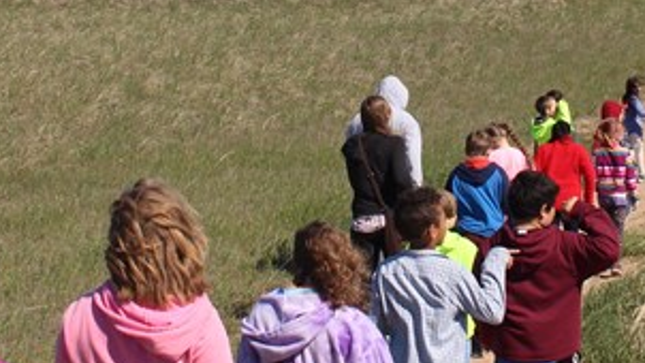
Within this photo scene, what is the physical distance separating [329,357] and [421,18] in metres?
29.0

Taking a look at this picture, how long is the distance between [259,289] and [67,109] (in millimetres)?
9867

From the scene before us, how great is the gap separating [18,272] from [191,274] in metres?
7.71

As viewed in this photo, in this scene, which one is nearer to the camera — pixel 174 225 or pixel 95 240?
pixel 174 225

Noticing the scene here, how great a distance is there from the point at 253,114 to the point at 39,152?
14.4 ft

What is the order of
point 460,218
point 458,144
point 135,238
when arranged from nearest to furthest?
point 135,238
point 460,218
point 458,144

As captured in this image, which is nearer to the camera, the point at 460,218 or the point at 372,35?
the point at 460,218

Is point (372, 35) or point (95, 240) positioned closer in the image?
point (95, 240)

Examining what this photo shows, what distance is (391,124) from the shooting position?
8.98 meters

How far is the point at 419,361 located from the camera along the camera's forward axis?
5.51m

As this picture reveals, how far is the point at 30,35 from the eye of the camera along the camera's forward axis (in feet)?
83.9

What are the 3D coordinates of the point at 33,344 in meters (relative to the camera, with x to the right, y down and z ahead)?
(-1.89, 1.07, 9.20)

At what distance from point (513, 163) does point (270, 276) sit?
2977 mm

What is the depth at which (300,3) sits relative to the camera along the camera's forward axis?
1440 inches

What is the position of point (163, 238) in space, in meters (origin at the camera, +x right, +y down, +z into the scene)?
(-0.44, 0.16, 3.83)

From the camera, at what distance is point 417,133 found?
30.1ft

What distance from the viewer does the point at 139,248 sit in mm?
3837

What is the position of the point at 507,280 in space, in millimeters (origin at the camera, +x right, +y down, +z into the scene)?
(846, 456, 6219)

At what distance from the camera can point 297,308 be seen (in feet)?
15.1

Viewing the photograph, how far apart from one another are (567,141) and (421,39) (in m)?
19.6

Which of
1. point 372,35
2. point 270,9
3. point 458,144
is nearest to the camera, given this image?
point 458,144

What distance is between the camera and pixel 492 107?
21.3 m

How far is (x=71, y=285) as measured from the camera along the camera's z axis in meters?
11.0
